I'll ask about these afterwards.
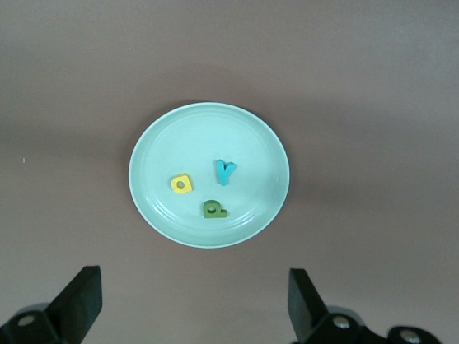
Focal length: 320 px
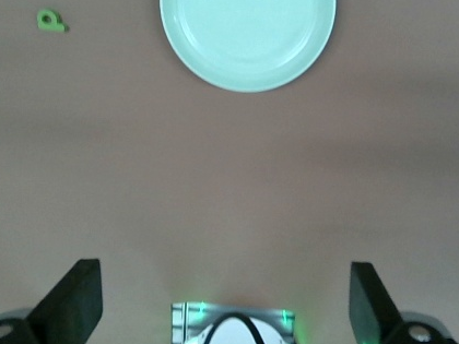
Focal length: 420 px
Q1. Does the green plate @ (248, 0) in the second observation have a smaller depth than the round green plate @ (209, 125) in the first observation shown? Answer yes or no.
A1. no

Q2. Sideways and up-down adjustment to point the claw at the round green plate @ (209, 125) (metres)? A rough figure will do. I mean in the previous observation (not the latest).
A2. right: 0.00; up: 0.07

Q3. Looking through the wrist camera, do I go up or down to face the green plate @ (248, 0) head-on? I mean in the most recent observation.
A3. up

